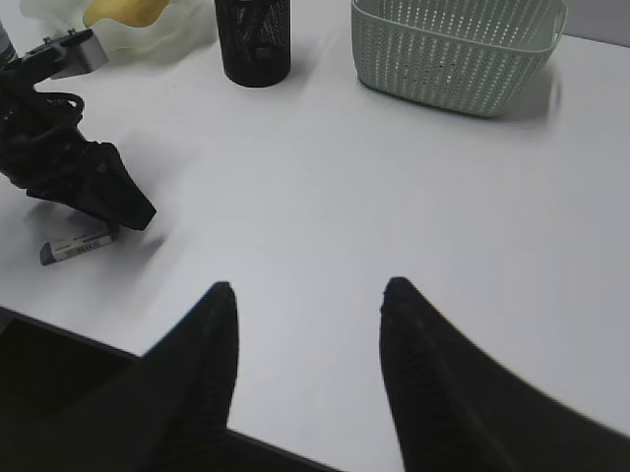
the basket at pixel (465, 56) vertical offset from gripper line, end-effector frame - up 2.3 cm
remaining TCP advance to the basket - 36.8 cm
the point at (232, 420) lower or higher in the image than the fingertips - lower
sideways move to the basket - right 14.9 cm
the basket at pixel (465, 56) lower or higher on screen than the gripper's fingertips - higher
